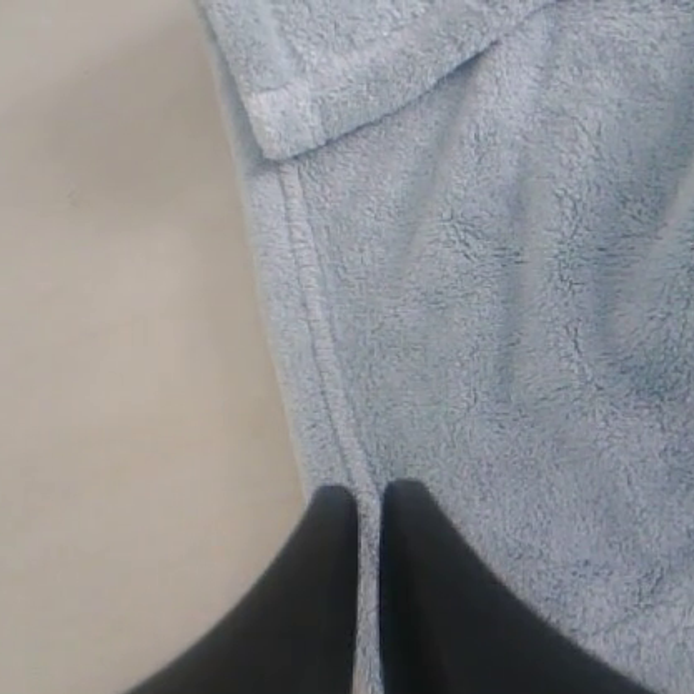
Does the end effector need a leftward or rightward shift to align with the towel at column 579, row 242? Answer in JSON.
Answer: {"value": "right"}
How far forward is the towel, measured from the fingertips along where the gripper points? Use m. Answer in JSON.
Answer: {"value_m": 0.141}
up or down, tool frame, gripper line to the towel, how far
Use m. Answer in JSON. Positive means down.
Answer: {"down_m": -0.020}
